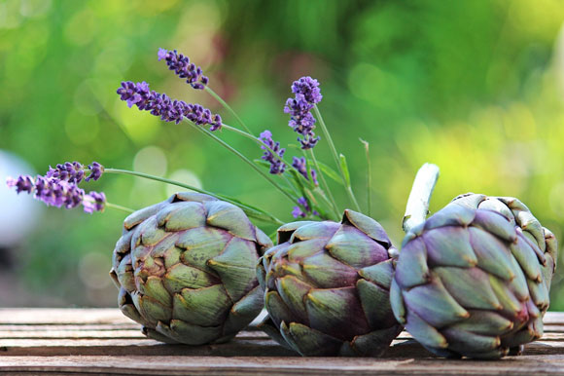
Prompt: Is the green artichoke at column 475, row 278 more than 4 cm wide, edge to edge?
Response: yep

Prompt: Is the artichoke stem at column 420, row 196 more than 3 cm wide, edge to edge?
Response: nope

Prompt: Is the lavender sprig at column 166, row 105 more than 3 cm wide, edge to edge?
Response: nope

